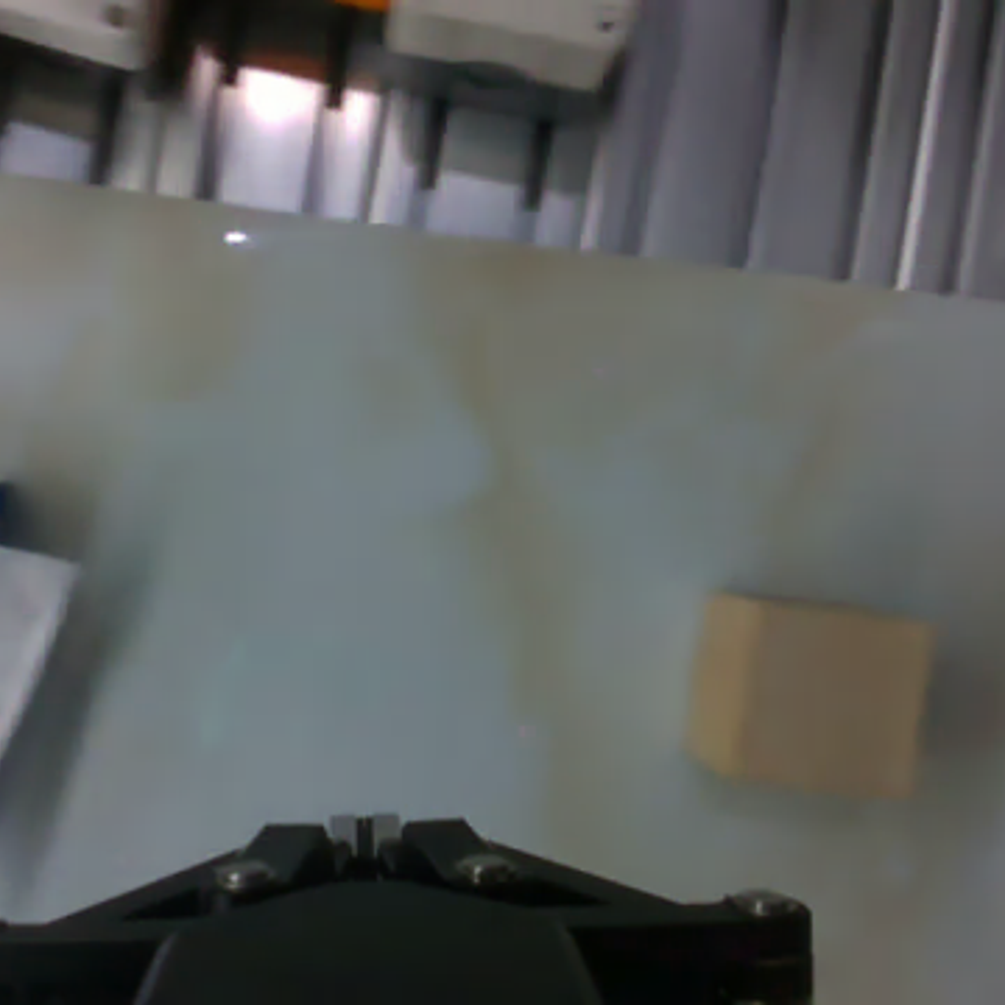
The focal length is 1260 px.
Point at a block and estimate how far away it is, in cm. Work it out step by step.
Pixel: (810, 671)
Edges: (694, 680), (923, 712)
Size in pixels = √((923 - 694)² + (712 - 680)²) = 231 px
Actual size ≈ 7.7 cm
Distance = focal length · actual size / size in pixels = 1260 · 7.7 / 231 = 42.0 cm
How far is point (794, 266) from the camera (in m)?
0.476
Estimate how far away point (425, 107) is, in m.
0.470
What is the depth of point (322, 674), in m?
0.465
